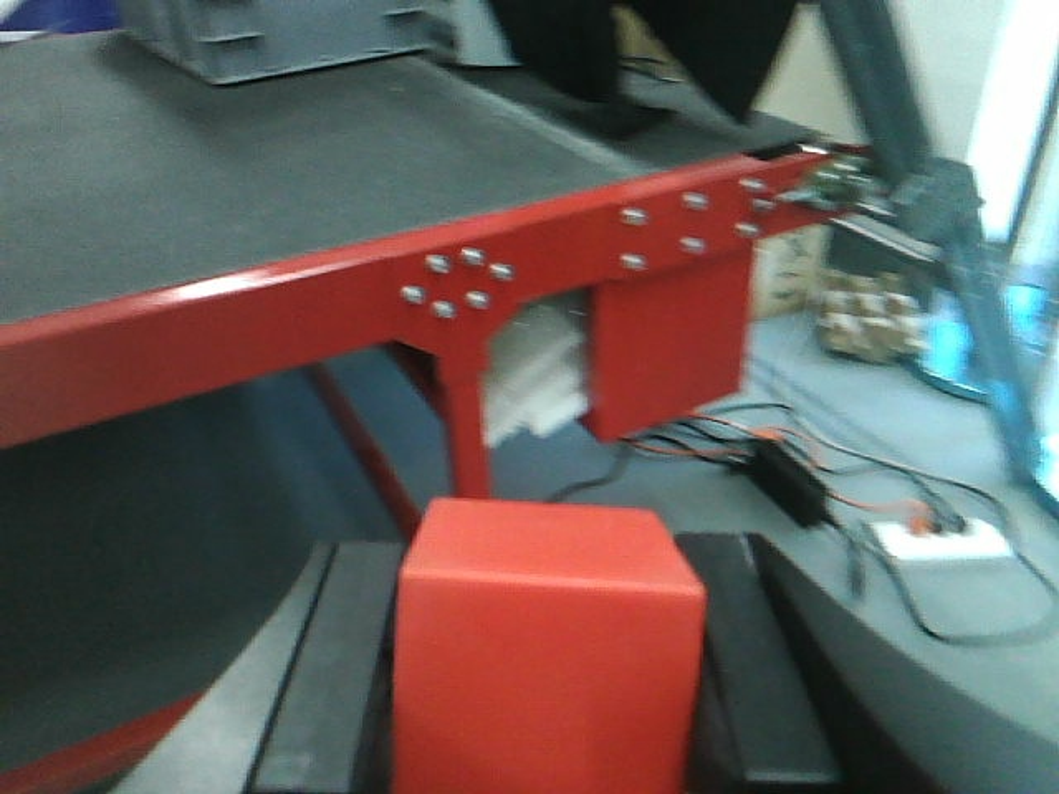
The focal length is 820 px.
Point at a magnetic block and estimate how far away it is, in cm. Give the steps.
Position in the image: (546, 647)
Opposite edges: (394, 644), (701, 659)
Apparent span = sqrt((701 - 394)^2 + (659 - 644)^2) = 307 px
Physical span ≈ 3.5 cm
Depth = focal length * physical span / apparent span = 820 * 3.5 / 307 = 9.3 cm
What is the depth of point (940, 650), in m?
1.332
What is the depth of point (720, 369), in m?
1.052
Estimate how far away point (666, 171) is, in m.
0.934
